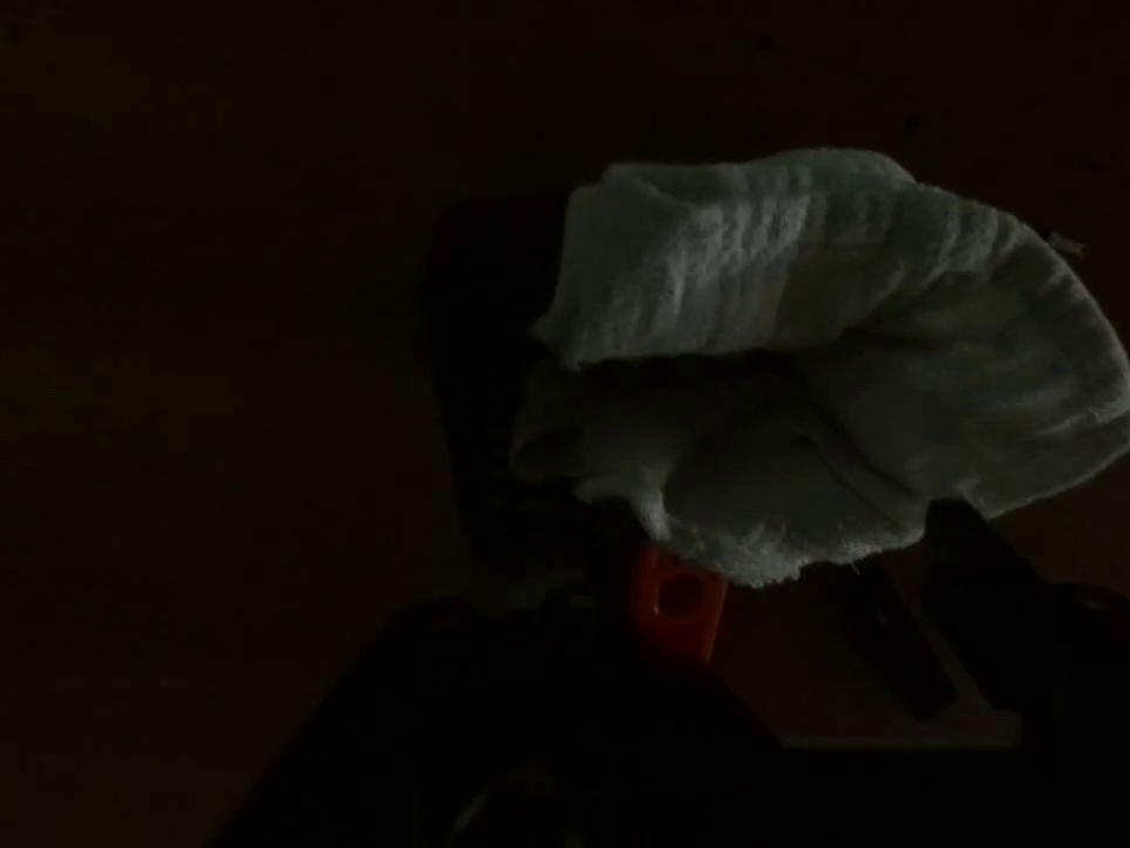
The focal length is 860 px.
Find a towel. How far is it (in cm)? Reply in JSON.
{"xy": [811, 386], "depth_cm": 24.4}
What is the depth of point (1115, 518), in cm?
43.3
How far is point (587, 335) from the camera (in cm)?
19.5
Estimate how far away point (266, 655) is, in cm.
40.3
